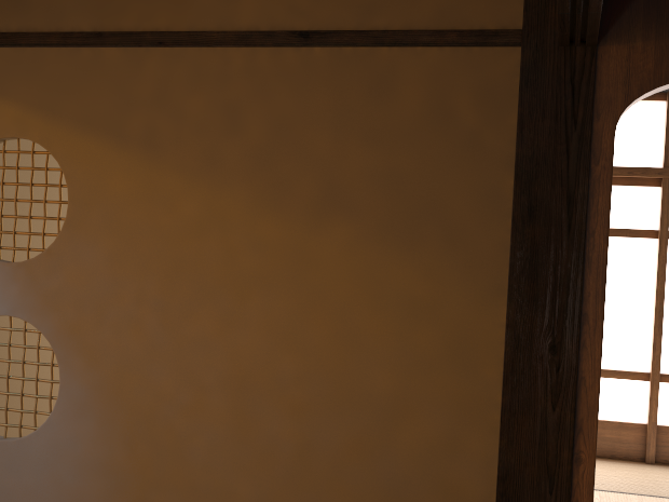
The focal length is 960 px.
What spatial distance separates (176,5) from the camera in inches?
121

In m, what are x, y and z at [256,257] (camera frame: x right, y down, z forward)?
(-0.24, 0.02, 2.99)

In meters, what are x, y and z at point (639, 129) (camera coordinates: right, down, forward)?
(3.45, -1.38, 10.90)

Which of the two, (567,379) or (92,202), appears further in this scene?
(92,202)

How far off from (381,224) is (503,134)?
0.45 meters

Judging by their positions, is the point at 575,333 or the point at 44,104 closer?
the point at 575,333

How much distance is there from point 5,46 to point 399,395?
174 cm

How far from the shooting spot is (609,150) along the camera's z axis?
2.74 metres

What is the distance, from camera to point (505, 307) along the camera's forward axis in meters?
2.81

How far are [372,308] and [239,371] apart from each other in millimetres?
475

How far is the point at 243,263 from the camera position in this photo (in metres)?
3.00

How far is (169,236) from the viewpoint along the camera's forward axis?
306cm

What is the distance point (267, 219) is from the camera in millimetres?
2981

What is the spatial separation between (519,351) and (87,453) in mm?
1438

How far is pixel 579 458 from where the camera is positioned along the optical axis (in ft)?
9.02

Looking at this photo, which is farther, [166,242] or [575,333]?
[166,242]

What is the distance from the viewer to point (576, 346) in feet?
9.02

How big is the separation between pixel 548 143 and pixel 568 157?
69mm

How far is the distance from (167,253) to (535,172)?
1.17 meters

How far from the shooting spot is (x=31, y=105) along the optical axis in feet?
10.4

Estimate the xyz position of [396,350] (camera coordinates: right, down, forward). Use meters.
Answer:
(0.19, 0.30, 2.88)
